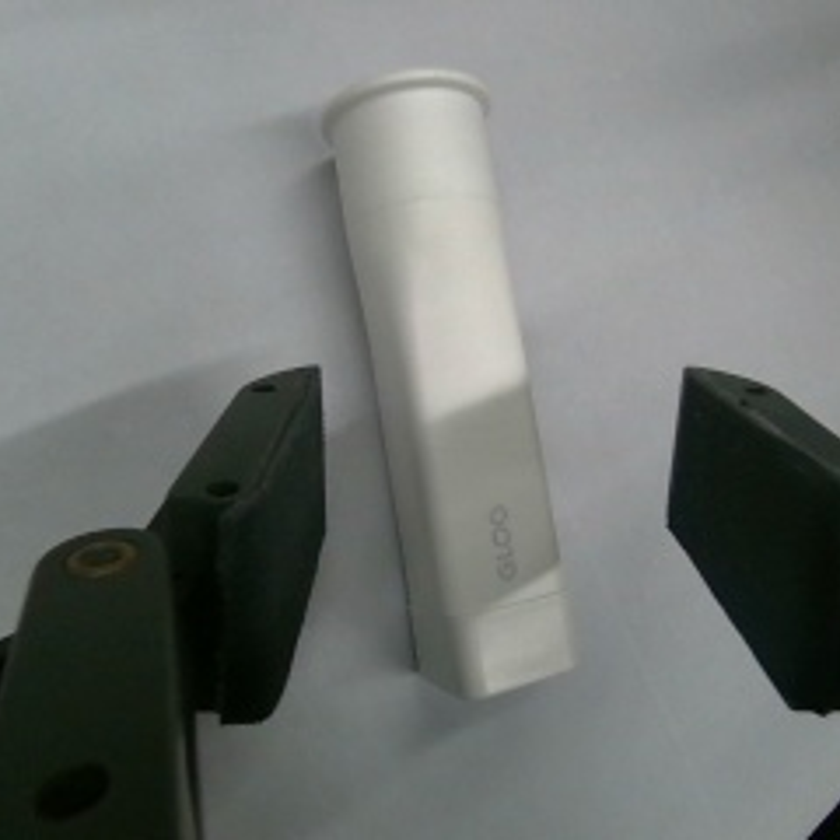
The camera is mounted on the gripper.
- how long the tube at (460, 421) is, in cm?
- around 9.0 cm
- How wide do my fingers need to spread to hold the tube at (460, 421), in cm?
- around 2.3 cm
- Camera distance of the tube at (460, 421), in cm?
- around 10.9 cm
